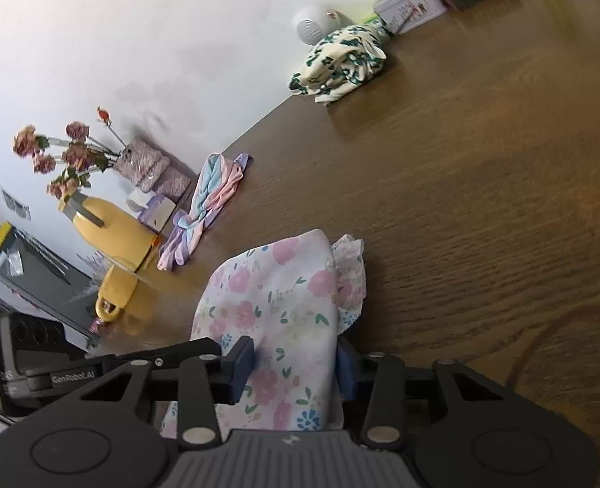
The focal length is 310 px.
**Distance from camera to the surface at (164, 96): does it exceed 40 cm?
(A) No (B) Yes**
B

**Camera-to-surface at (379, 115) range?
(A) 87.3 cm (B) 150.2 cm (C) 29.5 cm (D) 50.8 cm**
C

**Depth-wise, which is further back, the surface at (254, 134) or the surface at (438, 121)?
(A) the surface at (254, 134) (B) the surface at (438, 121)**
A

